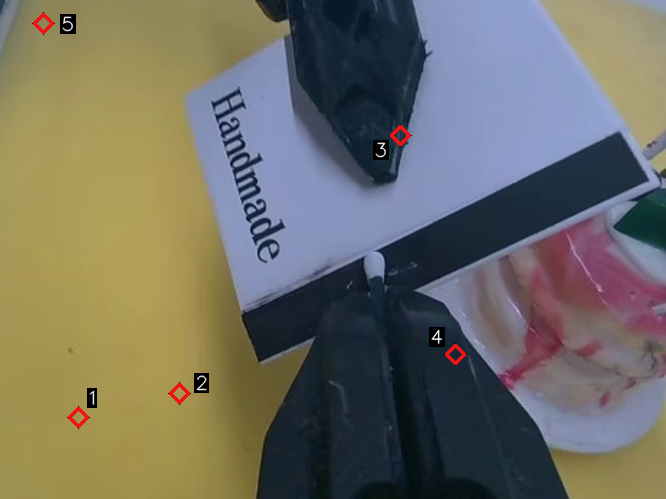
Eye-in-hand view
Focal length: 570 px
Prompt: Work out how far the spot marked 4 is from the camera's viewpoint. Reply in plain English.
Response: The spot marked 4 sits about 0.073 metres away.

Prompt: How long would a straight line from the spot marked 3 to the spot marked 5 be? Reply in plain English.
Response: Approximately 0.213 metres.

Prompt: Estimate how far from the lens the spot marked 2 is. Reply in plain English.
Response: Close to 0.178 metres.

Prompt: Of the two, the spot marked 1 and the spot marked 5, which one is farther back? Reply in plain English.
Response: The spot marked 5 is farther.

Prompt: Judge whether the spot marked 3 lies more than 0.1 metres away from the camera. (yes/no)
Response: Yes.

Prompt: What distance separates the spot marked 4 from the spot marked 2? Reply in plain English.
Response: Approximately 0.128 metres.

